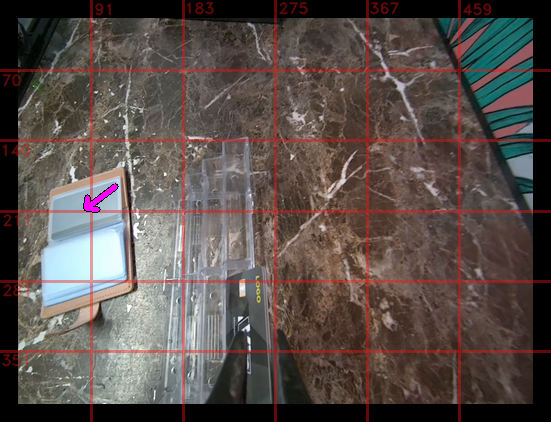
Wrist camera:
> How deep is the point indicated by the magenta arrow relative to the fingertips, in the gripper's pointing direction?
18.9 cm
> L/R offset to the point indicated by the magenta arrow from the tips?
22.1 cm to the left
